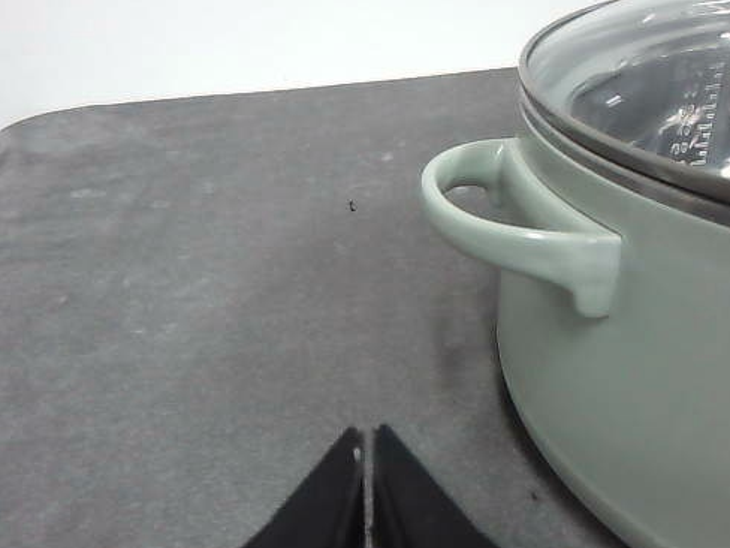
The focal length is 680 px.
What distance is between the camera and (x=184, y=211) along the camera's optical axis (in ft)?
1.629

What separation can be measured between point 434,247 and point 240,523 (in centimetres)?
21.6

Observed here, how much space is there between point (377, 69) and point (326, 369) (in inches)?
18.43

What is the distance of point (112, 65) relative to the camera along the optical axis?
710mm

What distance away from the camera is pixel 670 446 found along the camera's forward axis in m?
0.182

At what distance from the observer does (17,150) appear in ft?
2.136

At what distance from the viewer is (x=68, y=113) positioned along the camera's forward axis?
2.426 feet

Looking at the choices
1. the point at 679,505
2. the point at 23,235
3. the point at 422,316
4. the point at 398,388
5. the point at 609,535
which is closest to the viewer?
the point at 679,505

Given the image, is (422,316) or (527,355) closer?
(527,355)

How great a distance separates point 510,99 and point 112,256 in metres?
0.390

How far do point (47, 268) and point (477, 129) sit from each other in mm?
356

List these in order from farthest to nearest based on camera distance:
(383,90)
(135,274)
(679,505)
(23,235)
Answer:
1. (383,90)
2. (23,235)
3. (135,274)
4. (679,505)

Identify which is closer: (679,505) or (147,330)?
(679,505)

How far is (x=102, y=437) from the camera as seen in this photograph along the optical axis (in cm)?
30.7

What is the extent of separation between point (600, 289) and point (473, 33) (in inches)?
23.07

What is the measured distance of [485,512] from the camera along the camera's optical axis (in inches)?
9.97

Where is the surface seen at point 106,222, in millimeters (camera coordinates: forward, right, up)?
(492, -185, 37)

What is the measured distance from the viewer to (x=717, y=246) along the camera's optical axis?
0.148 metres

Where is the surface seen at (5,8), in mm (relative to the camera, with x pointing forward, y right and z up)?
(681, -353, 261)

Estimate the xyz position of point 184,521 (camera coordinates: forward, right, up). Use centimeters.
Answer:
(26.4, -7.0, -9.6)

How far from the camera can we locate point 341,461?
111mm

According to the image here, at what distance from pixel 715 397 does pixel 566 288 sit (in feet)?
0.143

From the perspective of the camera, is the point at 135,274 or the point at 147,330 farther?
the point at 135,274
